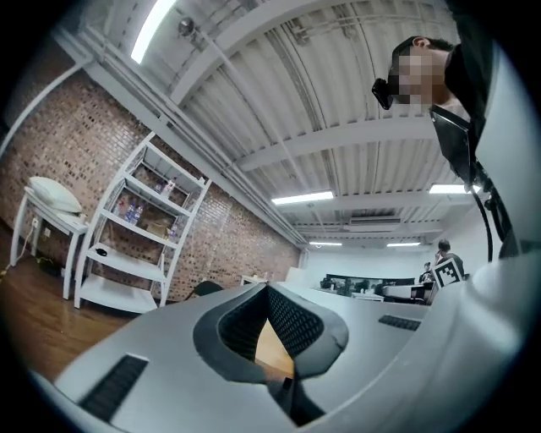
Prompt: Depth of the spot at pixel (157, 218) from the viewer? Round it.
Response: The spot at pixel (157, 218) sits about 155 centimetres away.

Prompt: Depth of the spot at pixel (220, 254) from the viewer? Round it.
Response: The spot at pixel (220, 254) sits about 249 centimetres away.

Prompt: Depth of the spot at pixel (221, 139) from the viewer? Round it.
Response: The spot at pixel (221, 139) sits about 217 centimetres away.

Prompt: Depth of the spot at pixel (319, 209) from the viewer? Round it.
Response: The spot at pixel (319, 209) sits about 302 centimetres away.

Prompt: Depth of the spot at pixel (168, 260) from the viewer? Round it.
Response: The spot at pixel (168, 260) sits about 166 centimetres away.

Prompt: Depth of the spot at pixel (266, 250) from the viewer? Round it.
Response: The spot at pixel (266, 250) sits about 385 centimetres away.

